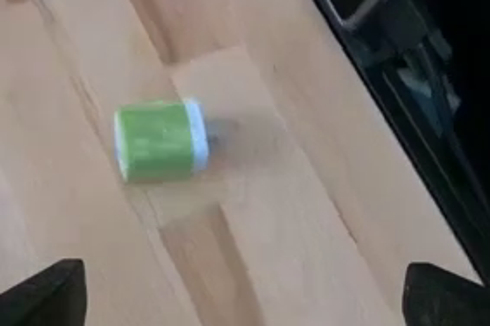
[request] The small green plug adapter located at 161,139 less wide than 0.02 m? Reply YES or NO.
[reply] NO
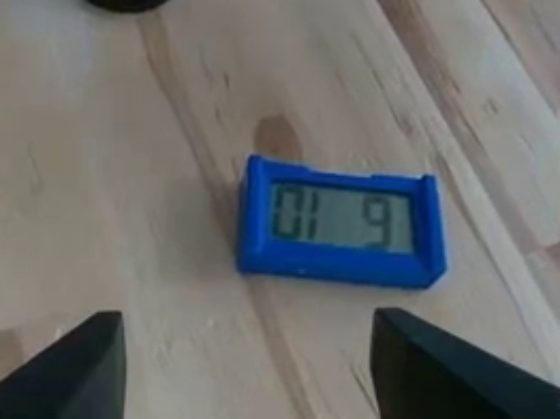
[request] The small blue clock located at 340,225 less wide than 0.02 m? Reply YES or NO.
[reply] NO
